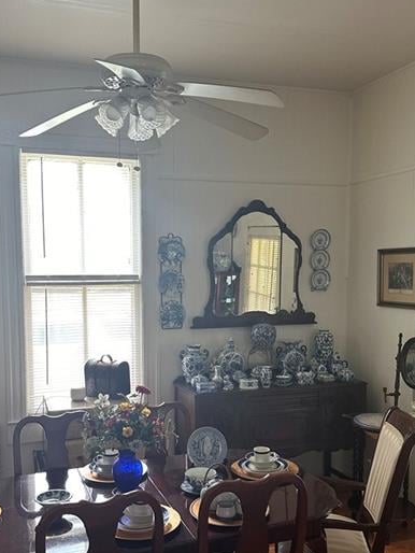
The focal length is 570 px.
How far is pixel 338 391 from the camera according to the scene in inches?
168

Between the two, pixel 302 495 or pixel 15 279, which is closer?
pixel 302 495

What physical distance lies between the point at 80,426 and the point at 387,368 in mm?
2304

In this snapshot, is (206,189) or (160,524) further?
(206,189)

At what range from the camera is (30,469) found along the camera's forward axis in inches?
152

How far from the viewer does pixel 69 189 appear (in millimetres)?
4016

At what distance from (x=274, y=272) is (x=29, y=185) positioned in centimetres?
196

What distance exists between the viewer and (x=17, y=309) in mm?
3855

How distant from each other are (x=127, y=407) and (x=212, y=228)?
2192 mm

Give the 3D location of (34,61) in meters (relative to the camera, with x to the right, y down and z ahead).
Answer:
(-1.15, -1.43, 3.88)

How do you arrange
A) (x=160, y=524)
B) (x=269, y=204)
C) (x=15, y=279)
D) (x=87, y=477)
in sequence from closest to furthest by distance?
(x=160, y=524) → (x=87, y=477) → (x=15, y=279) → (x=269, y=204)

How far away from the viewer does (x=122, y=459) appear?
2.50 metres

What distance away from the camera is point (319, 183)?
471cm

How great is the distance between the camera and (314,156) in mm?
4689

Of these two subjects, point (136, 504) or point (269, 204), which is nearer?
point (136, 504)

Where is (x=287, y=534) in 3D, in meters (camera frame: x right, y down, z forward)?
(0.32, 1.03, 2.23)

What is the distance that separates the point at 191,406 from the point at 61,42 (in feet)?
8.13

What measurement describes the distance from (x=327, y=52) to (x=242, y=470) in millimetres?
2696

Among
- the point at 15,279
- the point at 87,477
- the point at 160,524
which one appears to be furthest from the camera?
the point at 15,279

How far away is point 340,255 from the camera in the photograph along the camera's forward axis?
4.81 m

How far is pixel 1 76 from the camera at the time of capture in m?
3.82

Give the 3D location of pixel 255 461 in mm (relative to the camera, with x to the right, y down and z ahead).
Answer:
(230, 887, 2699)

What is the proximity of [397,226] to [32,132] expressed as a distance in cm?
276
